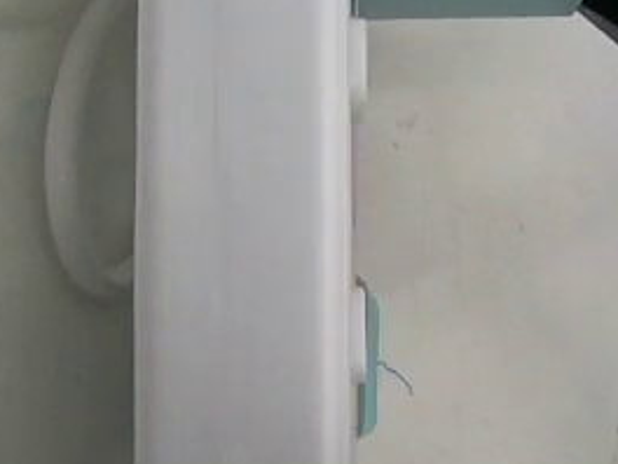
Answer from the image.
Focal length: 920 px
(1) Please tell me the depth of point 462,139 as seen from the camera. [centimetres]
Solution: 36.4
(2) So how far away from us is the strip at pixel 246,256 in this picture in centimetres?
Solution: 12.7
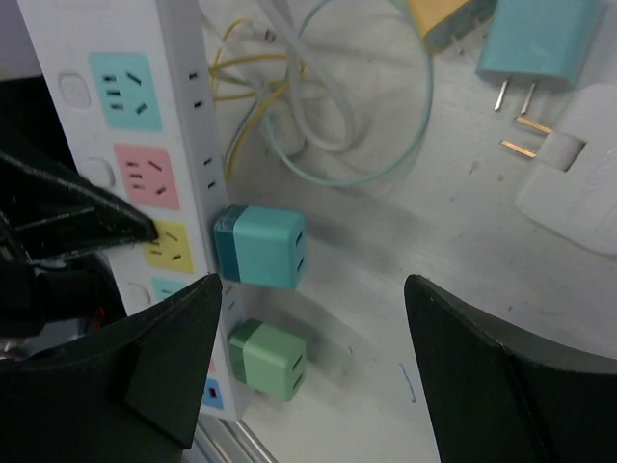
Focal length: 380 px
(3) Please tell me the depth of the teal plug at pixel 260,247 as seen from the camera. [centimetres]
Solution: 19.3
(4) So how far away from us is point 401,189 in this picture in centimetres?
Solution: 23.3
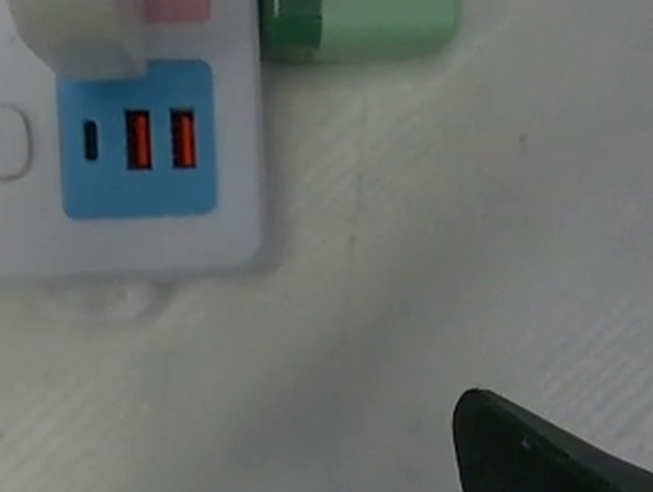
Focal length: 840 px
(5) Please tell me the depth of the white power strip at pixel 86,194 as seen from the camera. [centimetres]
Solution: 17.5
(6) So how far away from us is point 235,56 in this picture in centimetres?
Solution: 18.5
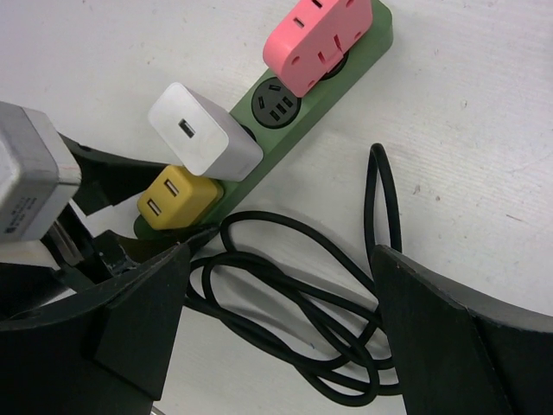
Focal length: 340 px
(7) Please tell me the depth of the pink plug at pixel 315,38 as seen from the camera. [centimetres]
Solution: 17.7
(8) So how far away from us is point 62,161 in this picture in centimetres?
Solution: 12.3
